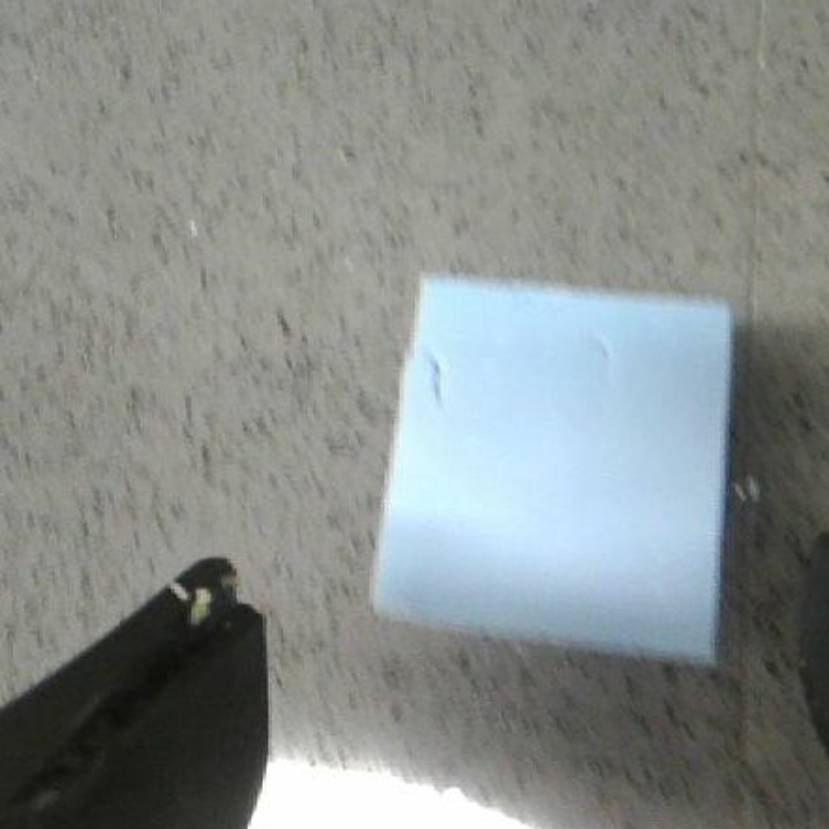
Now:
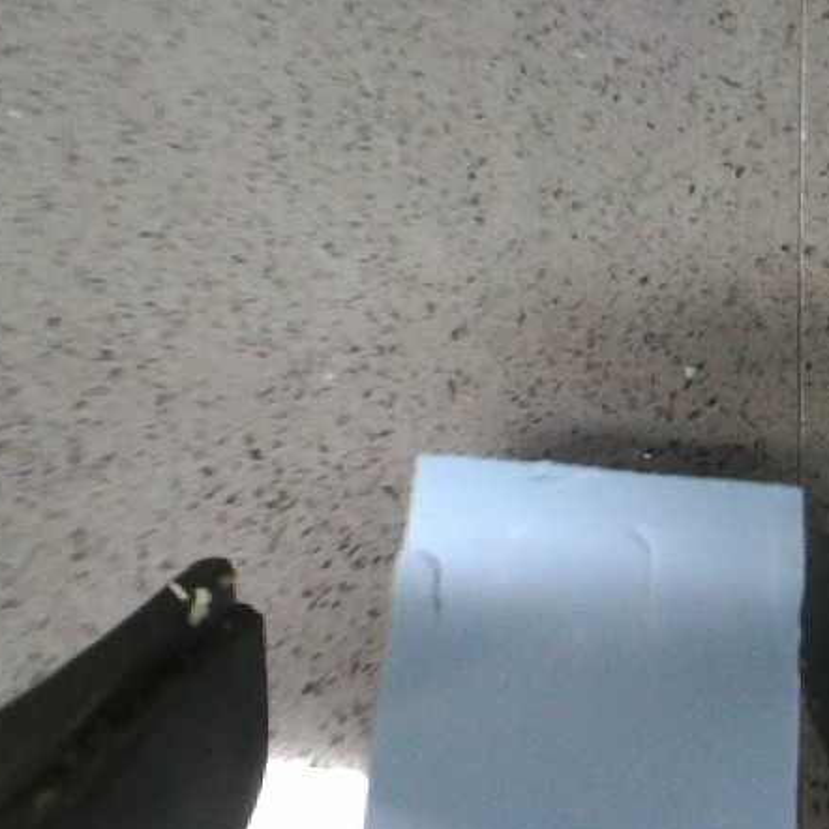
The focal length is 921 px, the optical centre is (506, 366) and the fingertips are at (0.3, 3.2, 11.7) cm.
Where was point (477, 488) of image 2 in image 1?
[471, 308]
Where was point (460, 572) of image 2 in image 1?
[455, 375]
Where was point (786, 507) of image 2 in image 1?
[719, 325]
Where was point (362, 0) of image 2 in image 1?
out of view
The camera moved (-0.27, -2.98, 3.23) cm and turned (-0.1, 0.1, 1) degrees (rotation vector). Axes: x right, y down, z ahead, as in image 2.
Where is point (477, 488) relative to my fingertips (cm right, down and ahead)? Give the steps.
Same point in image 1: (471, 308)
Lens distortion: small
With the camera's turn undone = (471, 308) rotated by (0.1, -0.1, -1) degrees = (468, 307)
Parallax in y = 307 − 488 = -181 px
Pixels from centre = 307 − 366 = -59 px
Depth = (focal length × move down − pixels from centre × move ahead) / parallax = (921 × (-2.98) − (-59) × 3.23) / (-181) = (-2744.58 − (-190.57)) / (-181) = -2554.01 / (-181) = 14.1 cm
Right of the camera = (x − centre x) × depth / focal length = (477 − 506) × 14.1 / 921 = -0.4 cm
Down from the camera = (y − centre y) × depth / focal length = (488 − 366) × 14.1 / 921 = 1.9 cm
From the fingertips = (right, down, depth) − fingertips = (-0.4, 1.9, 14.1) − (0.3, 3.2, 11.7) = (-0.7, -1.3, 2.4) cm
Would closing now pinch that exact spot? no
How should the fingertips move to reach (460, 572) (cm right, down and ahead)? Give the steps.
Same point in image 1: (455, 375)
Lens distortion: small
With the camera's turn undone = (455, 375) rotated by (0.1, -0.1, -1) degrees = (454, 374)
Parallax in y = 374 − 572 = -198 px
Pixels from centre = 374 − 366 = 8 px
Depth = (focal length × move down − pixels from centre × move ahead) / parallax = (921 × (-2.98) − 8 × 3.23) / (-198) = (-2744.58 − 25.84) / (-198) = -2770.42 / (-198) = 14.0 cm
Right of the camera = (x − centre x) × depth / focal length = (460 − 506) × 14.0 / 921 = -0.7 cm
Down from the camera = (y − centre y) × depth / focal length = (572 − 366) × 14.0 / 921 = 3.1 cm
From the fingertips = (right, down, depth) − fingertips = (-0.7, 3.1, 14.0) − (0.3, 3.2, 11.7) = (-1.0, -0.1, 2.3) cm
Would closing now pinch that exact spot? no
